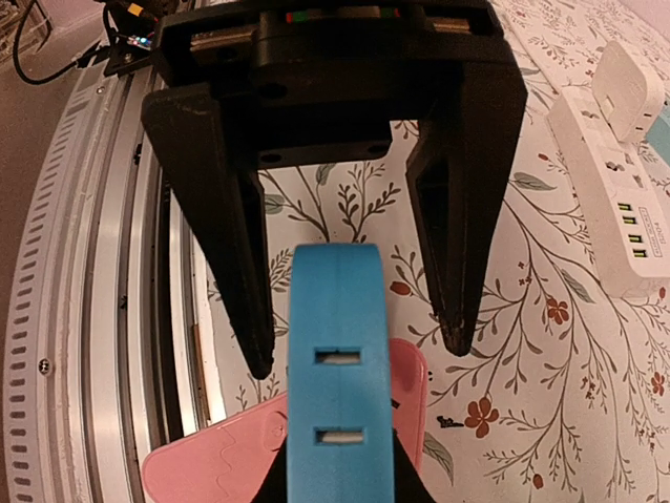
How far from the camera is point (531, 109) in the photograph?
0.245m

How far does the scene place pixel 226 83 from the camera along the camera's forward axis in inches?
3.26

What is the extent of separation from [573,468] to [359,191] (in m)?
0.200

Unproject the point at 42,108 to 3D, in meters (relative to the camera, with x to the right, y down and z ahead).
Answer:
(-0.345, -0.168, 0.300)

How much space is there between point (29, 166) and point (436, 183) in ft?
1.190

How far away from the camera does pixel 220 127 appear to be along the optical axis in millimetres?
76

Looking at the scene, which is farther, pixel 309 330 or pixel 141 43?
pixel 141 43

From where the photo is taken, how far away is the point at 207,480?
11.8cm

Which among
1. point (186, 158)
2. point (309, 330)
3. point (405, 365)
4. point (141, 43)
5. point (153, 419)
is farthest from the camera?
point (141, 43)

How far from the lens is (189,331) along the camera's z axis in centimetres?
18.1

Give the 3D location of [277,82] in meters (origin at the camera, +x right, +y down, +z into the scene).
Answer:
(-0.014, -0.042, 0.082)

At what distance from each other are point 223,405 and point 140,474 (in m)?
0.064

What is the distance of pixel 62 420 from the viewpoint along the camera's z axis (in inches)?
6.02

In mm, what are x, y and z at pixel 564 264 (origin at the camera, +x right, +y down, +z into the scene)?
(136, 8, 183)

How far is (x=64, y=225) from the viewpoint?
0.710 ft

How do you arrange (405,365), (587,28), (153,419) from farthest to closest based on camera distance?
(587,28), (153,419), (405,365)

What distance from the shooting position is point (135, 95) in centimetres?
28.3

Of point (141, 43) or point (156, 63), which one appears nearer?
point (156, 63)

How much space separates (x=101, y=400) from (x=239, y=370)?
0.088 metres

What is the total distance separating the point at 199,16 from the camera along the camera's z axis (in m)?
0.075

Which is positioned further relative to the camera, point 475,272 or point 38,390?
point 38,390

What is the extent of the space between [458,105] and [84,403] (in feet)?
0.750

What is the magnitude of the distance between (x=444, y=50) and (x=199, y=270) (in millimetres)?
172
